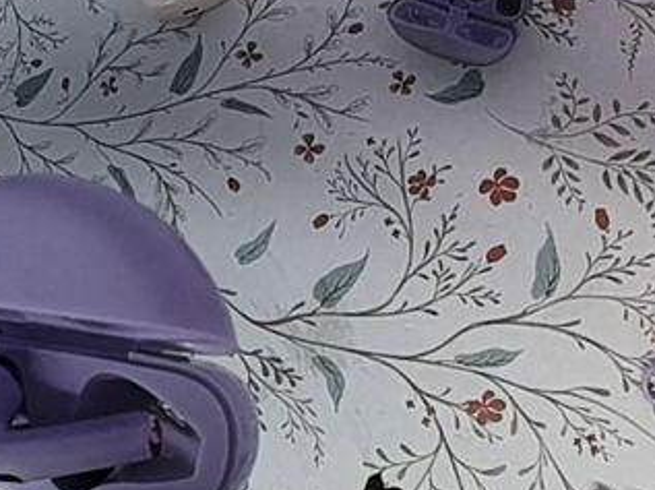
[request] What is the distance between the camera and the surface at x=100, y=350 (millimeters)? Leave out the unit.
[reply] 82
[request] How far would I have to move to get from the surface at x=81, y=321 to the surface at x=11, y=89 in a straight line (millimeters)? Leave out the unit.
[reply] 385
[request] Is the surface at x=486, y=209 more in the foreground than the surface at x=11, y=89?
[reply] Yes
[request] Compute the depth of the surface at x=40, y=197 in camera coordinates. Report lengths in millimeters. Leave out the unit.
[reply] 74
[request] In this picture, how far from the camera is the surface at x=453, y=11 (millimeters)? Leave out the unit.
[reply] 310
